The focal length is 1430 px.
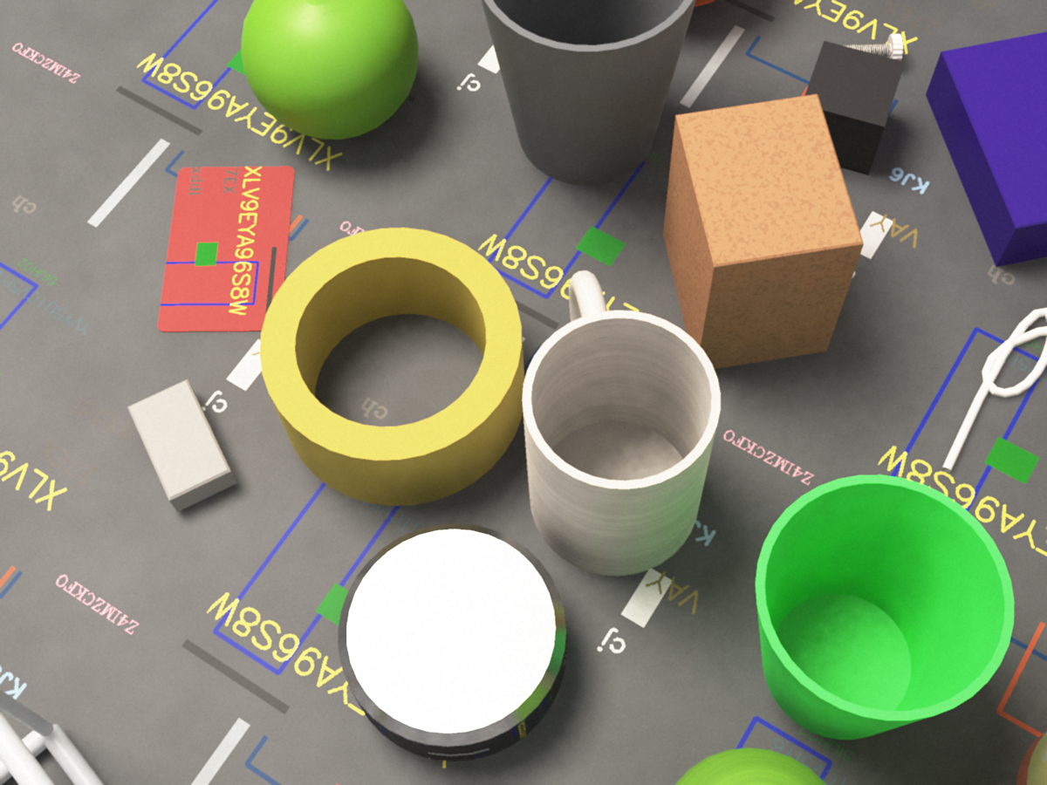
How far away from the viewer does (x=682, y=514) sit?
0.534m

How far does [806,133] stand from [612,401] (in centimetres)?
13.0

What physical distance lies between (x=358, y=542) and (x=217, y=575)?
5.8 cm

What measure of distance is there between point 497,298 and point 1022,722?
25.9 cm

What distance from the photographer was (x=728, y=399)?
0.602 meters

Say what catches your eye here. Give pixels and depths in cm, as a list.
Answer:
- mug (617, 428): 59.3 cm

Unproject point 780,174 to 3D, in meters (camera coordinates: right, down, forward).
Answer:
(0.098, -0.083, 0.544)

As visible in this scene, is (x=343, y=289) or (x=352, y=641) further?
(x=343, y=289)

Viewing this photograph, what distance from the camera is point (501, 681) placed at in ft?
1.696

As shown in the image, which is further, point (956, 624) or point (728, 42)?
point (728, 42)

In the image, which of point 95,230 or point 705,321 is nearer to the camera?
point 705,321

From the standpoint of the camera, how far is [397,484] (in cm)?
56.5

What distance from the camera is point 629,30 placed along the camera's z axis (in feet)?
2.107

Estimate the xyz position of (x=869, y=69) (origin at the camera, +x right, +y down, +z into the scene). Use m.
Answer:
(0.152, -0.142, 0.628)

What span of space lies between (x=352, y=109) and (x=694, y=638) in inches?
10.57

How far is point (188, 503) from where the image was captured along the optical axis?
1.918ft

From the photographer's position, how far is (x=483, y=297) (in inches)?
22.50

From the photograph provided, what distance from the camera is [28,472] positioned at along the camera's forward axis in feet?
1.959
